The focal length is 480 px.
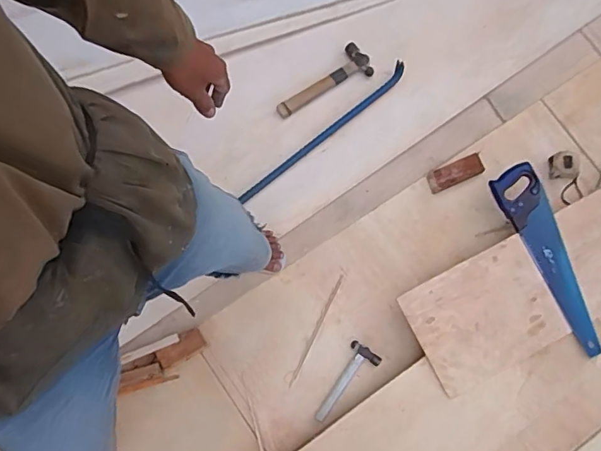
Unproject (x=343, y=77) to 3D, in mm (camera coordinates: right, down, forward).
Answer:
(131, -440, 1468)

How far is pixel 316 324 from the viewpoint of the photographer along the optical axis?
4.438 feet

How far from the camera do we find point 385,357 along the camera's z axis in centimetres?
129.3

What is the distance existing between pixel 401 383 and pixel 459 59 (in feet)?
3.18

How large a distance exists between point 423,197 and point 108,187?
1.10 meters

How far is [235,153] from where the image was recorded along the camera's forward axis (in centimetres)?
139.5

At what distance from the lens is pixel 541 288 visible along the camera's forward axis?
4.107 ft

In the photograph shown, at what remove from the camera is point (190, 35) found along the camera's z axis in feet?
1.89

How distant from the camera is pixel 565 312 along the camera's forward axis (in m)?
1.24

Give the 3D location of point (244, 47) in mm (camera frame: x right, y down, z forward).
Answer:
(-163, -526, 1472)

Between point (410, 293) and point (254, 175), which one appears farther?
point (254, 175)

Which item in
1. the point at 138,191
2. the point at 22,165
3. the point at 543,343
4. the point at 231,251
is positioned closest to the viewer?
the point at 22,165

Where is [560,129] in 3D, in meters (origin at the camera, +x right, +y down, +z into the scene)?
(0.794, -0.292, 1.463)

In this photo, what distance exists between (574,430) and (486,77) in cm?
104.1

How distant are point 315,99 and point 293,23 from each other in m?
0.24

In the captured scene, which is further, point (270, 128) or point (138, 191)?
point (270, 128)

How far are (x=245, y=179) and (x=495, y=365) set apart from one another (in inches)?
32.72

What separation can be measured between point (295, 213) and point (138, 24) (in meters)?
0.91

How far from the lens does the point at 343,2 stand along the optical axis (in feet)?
4.87

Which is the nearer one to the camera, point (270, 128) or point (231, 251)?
point (231, 251)

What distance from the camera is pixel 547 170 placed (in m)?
1.44

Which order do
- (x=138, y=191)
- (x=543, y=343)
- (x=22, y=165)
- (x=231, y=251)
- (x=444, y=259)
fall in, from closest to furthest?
(x=22, y=165)
(x=138, y=191)
(x=231, y=251)
(x=543, y=343)
(x=444, y=259)

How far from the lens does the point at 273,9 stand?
1495 millimetres
